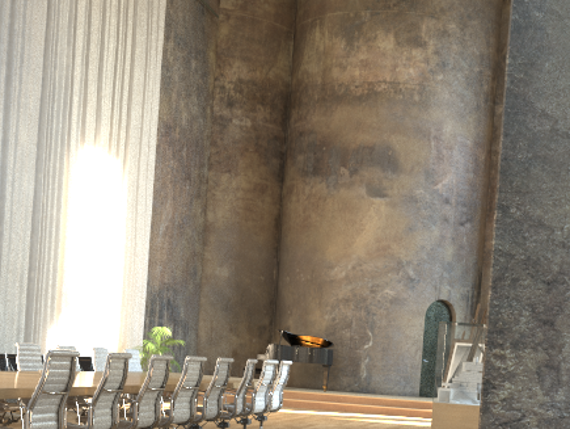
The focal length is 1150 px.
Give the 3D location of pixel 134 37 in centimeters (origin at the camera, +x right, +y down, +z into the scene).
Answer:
(-277, -322, 2254)

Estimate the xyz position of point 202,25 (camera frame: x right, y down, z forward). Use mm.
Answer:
(-1808, -4135, 27017)

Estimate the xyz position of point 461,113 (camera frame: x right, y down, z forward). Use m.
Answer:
(4.10, -2.30, 27.10)

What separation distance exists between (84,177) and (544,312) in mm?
16461

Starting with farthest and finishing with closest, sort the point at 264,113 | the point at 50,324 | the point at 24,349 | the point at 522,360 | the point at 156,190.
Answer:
the point at 264,113, the point at 156,190, the point at 50,324, the point at 24,349, the point at 522,360

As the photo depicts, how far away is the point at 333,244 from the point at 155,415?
686 inches

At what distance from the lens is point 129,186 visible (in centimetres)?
2251

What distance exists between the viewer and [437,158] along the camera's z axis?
2671 cm

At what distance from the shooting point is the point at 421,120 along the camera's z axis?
87.6 ft

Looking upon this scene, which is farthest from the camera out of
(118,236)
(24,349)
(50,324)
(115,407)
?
(118,236)

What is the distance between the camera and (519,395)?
4695mm

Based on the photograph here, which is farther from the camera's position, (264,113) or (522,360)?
(264,113)

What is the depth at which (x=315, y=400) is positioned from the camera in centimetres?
2401

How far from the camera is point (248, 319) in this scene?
91.5 feet

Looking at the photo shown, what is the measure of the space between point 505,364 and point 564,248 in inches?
21.0

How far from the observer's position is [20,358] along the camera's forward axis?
11134 mm

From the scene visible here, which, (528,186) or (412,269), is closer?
(528,186)

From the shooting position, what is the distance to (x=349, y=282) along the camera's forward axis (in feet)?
86.6

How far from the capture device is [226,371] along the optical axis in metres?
11.1

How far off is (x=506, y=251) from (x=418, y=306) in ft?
71.1

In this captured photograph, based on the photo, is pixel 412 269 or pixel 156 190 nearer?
pixel 156 190

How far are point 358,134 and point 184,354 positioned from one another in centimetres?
640

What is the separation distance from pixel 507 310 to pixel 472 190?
74.6ft
